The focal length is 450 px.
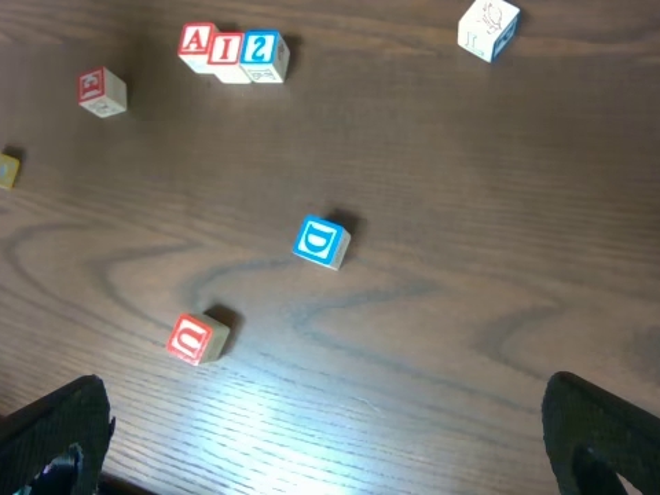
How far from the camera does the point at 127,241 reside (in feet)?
1.29

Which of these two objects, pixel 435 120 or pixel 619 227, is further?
pixel 435 120

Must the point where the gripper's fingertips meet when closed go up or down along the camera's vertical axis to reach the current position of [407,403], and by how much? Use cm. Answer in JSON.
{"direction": "down", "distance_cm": 7.5}

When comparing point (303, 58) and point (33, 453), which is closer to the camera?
point (33, 453)

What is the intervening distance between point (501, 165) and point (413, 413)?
0.614 ft

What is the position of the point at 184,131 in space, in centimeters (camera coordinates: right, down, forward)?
(-13.0, -10.4, 39.5)

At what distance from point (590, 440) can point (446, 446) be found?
0.25m

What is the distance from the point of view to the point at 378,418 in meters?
0.32

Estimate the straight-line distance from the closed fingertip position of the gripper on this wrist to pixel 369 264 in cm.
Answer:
24.5

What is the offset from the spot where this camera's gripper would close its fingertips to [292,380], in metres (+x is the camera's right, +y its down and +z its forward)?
(-0.026, 0.066, 0.242)

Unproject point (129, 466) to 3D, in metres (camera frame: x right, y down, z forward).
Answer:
(-0.164, 0.179, 0.358)

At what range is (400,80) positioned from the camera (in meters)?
0.35

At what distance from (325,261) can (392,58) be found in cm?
17.5

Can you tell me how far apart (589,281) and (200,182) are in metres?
0.31

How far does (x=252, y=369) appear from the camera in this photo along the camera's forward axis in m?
0.35

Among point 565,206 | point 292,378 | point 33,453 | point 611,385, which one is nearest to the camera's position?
point 33,453

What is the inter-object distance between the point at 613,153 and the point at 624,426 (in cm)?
29.5

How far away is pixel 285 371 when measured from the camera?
0.34 metres

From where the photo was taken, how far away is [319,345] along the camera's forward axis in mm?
336

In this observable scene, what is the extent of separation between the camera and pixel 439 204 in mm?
331

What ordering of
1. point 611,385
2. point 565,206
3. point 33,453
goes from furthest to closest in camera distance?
point 565,206 → point 611,385 → point 33,453

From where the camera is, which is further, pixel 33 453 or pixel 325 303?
pixel 325 303

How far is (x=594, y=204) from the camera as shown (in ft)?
1.00

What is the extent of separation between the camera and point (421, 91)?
1.138ft

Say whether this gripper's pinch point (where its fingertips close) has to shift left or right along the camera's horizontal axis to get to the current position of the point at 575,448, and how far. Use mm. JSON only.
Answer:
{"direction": "right", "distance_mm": 47}

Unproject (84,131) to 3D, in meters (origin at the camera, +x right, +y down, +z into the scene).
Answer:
(-0.238, -0.113, 0.423)

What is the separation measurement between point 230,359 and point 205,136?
192mm
